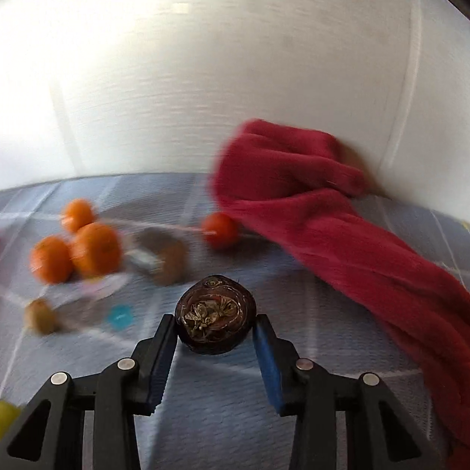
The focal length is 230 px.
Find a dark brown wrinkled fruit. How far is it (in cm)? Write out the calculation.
Location: (216, 312)
Edges: (188, 346), (240, 285)
Apparent size = √((240 - 188)² + (346 - 285)²) = 80 px
Real size ≈ 4.1 cm
Depth = focal length × real size / apparent size = 230 × 4.1 / 80 = 11.8 cm
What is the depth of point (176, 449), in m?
0.09
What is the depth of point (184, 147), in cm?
23.7
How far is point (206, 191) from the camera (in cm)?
23.2
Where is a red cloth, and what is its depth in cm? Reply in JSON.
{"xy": [280, 180], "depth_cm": 14.3}
